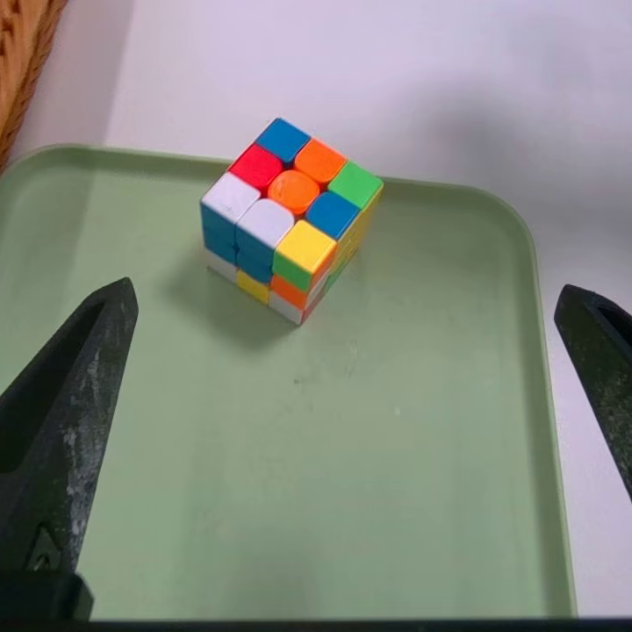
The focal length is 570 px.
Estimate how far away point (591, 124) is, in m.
0.340
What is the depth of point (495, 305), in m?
0.284
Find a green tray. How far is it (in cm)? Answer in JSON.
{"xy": [331, 477], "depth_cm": 24.4}
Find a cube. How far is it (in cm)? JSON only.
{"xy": [288, 203], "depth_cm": 22.9}
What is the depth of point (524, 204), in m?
0.312
